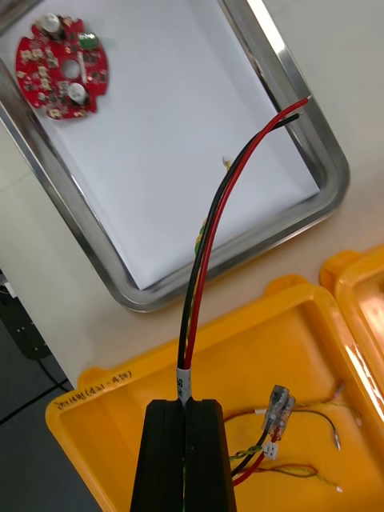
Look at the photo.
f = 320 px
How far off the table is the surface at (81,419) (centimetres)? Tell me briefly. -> Relative to the table, the height of the surface at (81,419) is 4.3 cm.
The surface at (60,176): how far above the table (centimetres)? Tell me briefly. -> Relative to the table, the height of the surface at (60,176) is 1.8 cm.
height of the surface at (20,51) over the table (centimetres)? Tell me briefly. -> Relative to the table, the height of the surface at (20,51) is 2.0 cm.
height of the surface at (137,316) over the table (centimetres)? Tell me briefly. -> Measured up from the table, the surface at (137,316) is at 0.0 cm.
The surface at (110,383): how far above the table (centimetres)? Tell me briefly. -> Measured up from the table, the surface at (110,383) is at 6.9 cm.
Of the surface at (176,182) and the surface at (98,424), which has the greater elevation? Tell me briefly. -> The one that's higher is the surface at (98,424).
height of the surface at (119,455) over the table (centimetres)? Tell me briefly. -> Relative to the table, the height of the surface at (119,455) is 2.2 cm.
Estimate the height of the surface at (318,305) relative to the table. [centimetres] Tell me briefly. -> Relative to the table, the height of the surface at (318,305) is 6.6 cm.
